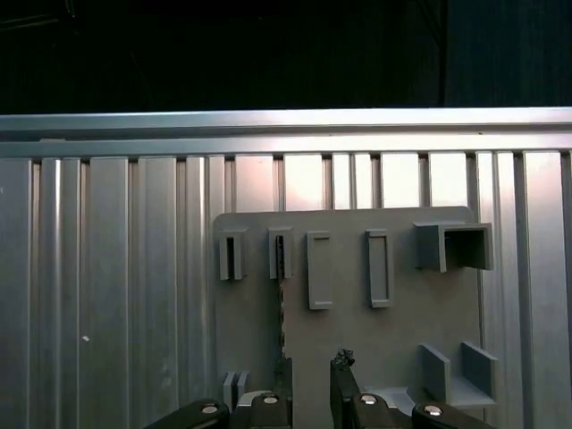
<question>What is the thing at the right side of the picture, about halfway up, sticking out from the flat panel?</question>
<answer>It is a grey box-shaped holder with an open, dark hollow inside.</answer>
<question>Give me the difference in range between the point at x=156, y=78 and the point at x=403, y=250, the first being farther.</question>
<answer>approximately 77.9 cm</answer>
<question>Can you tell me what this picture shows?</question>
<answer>A robot gripper at the bottom edge faces a grey board with slots and holders, set on a ribbed metal surface with a dark area behind it.</answer>
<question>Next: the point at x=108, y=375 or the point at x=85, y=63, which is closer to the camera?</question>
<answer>the point at x=108, y=375</answer>
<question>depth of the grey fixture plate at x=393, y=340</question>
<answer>approximately 27.7 cm</answer>
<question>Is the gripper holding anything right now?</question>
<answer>Nothing that can be clearly seen.</answer>
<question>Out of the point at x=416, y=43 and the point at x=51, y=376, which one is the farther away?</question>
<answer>the point at x=416, y=43</answer>
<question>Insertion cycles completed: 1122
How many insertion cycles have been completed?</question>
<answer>1122 insertion cycles have been completed.</answer>
